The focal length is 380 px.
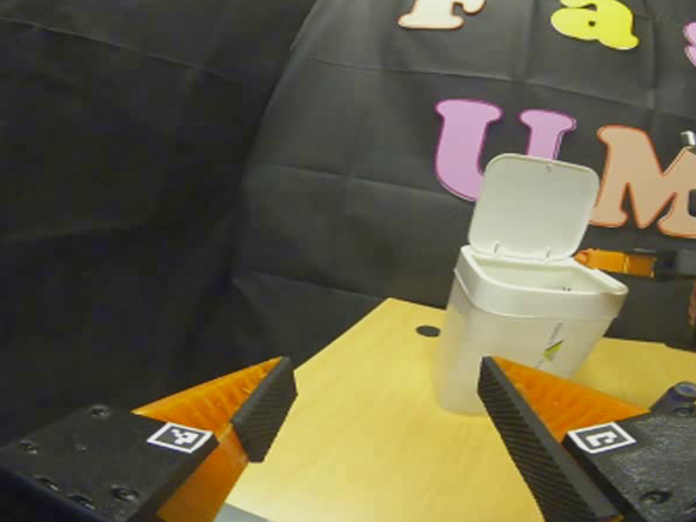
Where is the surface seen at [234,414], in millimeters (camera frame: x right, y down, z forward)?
(-36, 55, 104)

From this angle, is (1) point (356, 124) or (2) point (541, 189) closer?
(2) point (541, 189)

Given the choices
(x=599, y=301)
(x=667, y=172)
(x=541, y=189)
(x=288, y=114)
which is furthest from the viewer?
(x=288, y=114)

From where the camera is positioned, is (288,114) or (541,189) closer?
(541,189)

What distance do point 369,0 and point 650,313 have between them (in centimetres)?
116.8

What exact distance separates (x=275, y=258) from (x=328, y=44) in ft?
2.144

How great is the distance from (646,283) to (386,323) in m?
0.628

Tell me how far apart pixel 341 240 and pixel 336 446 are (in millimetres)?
587

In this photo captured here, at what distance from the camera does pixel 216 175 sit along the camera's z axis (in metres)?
0.804

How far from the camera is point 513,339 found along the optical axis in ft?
1.347

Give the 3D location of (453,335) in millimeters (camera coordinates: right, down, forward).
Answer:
(146, 123, 501)

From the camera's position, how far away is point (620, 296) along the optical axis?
372mm

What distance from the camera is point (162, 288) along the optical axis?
0.771 m

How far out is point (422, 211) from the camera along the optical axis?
2.731 ft

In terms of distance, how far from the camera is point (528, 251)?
530 millimetres

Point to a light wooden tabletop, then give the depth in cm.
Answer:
(369, 457), 40.4 cm

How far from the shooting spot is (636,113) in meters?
0.564

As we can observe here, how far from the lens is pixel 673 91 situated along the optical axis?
50.5 centimetres
